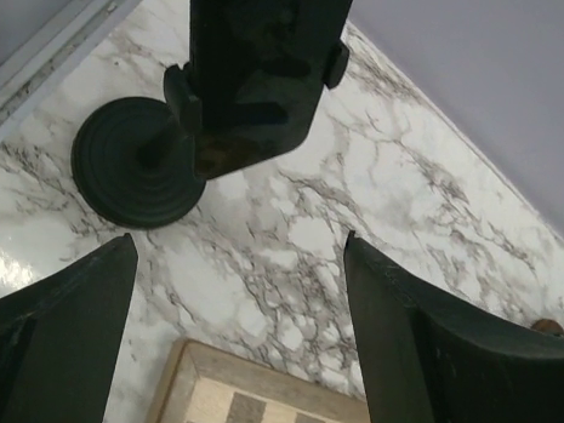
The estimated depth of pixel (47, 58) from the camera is 37.6 cm.
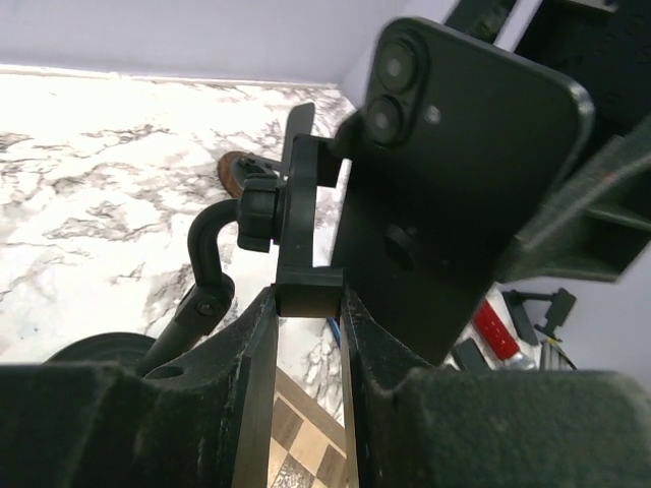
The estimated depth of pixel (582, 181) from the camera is 11.4 cm.
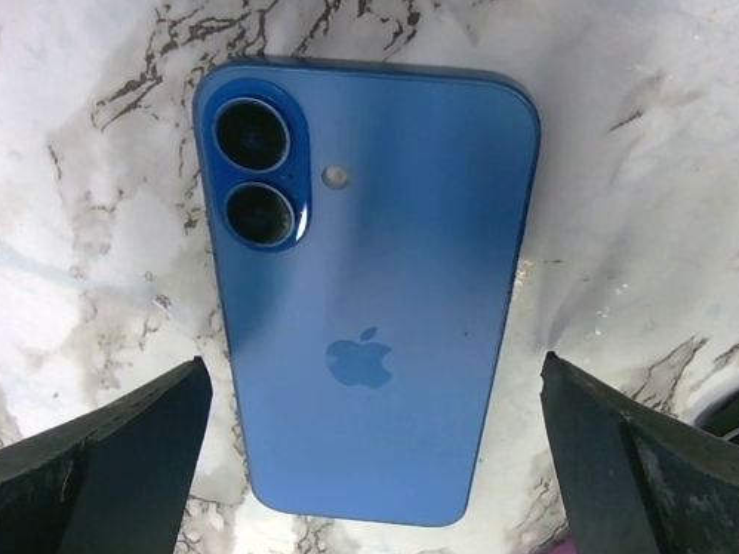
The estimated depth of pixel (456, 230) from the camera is 13.1 cm.
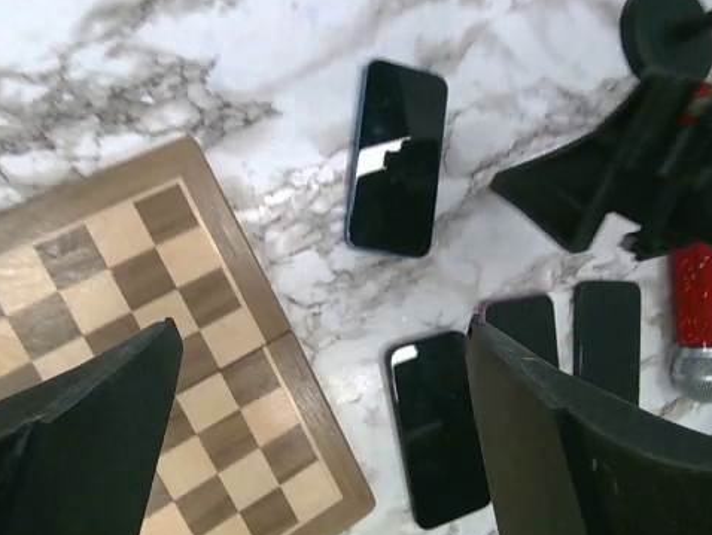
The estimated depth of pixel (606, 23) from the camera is 54.4 cm.
